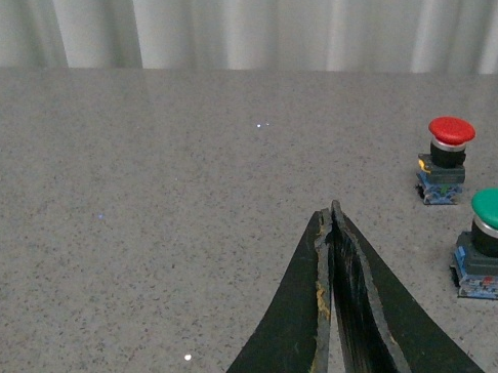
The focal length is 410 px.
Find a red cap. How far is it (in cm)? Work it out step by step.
Position in the image: (452, 131)
Edges: (430, 131), (474, 131)
Apparent size = 474 - 430 = 44 px
True size: about 3.7 cm
Distance = focal length * true size / apparent size = 410 * 3.7 / 44 = 34.5 cm
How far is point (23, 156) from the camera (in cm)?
44.6
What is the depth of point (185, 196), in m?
0.388
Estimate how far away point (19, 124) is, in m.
0.508
